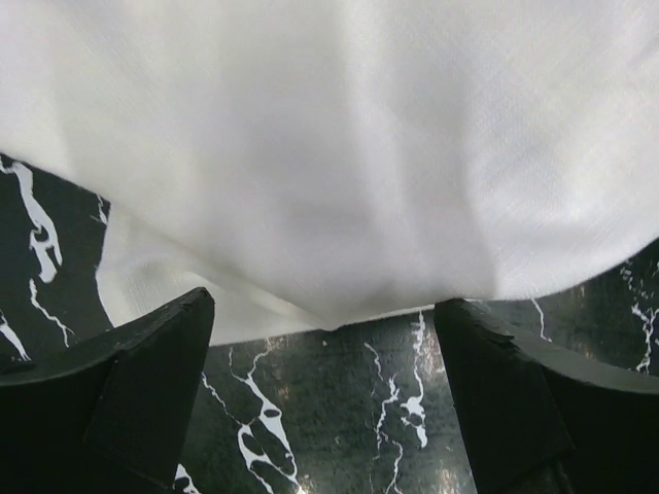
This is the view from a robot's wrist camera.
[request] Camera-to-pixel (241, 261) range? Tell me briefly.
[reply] The camera's distance to pixel (241, 261) comes out to 15.7 cm.
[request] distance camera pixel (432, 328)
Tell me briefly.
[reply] Pixel (432, 328) lies at roughly 17.6 cm from the camera.
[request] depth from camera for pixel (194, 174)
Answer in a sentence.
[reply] The estimated depth of pixel (194, 174) from the camera is 15.1 cm.
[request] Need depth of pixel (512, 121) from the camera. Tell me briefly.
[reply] Pixel (512, 121) has a depth from the camera of 13.3 cm.
